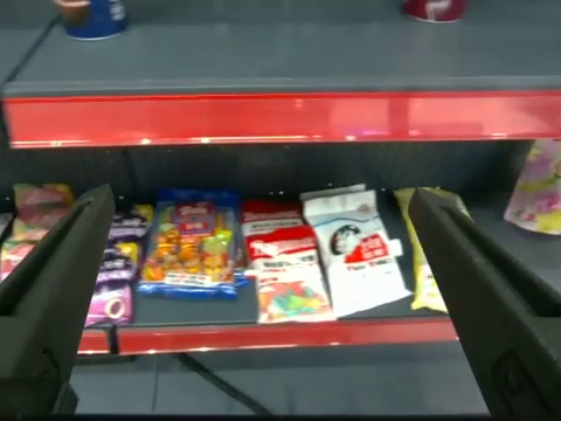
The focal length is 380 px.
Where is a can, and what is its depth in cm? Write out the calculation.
Location: (94, 18)
Endpoints: (62, 19), (126, 19)
Size in the image = 126 - 62 = 64 px
Real size ~ 6.2 cm
Depth = focal length * real size / size in the image = 380 * 6.2 / 64 = 36.8 cm
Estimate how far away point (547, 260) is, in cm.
69.7
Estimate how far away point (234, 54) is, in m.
0.347
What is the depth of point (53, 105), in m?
0.300
